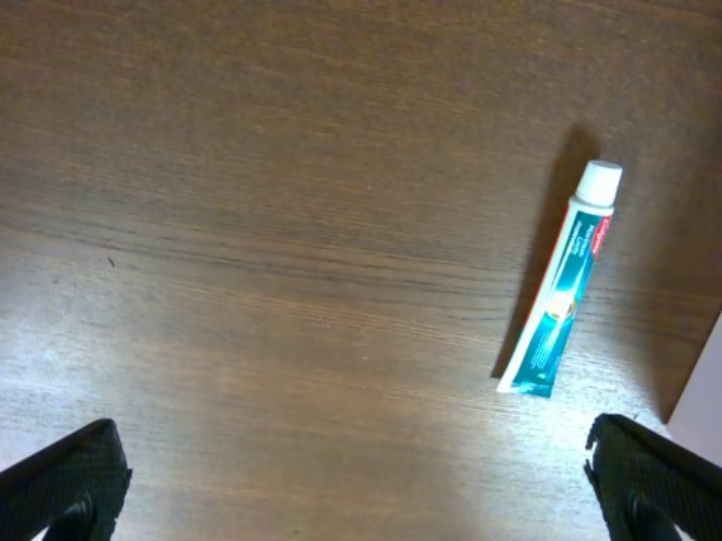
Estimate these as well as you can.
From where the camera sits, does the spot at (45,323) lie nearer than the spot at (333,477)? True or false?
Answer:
True
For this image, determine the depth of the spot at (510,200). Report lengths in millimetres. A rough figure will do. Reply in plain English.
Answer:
In camera coordinates, the spot at (510,200) has a depth of 257 mm.
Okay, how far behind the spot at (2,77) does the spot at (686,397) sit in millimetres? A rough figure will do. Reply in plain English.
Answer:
The distance from the camera to the spot at (686,397) minus the distance to the spot at (2,77) comes out to 63 mm.
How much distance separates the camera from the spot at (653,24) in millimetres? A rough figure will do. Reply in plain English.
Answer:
In this image, the depth of the spot at (653,24) is roughly 221 mm.
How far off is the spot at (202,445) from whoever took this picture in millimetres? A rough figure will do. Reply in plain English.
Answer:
The spot at (202,445) lies at roughly 332 mm from the camera.
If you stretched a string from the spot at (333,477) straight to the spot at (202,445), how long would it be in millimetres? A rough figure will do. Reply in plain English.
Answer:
Between the spot at (333,477) and the spot at (202,445), the distance is 93 mm.
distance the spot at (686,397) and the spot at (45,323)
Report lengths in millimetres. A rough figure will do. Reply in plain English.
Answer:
The distance of the spot at (686,397) from the spot at (45,323) is about 397 mm.
